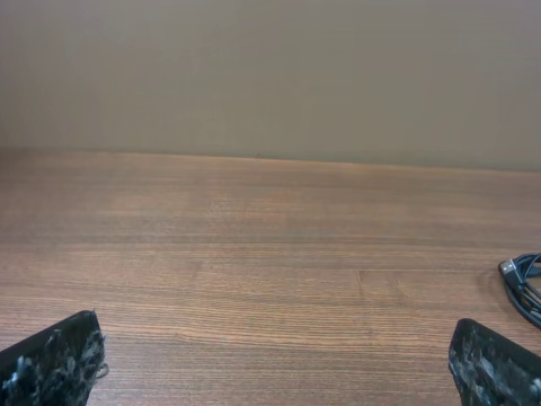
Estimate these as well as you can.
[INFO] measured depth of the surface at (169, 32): 547 millimetres
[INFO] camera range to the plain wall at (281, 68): 562 millimetres
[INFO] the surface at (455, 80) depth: 554 millimetres
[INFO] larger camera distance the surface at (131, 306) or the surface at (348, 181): The surface at (348, 181)
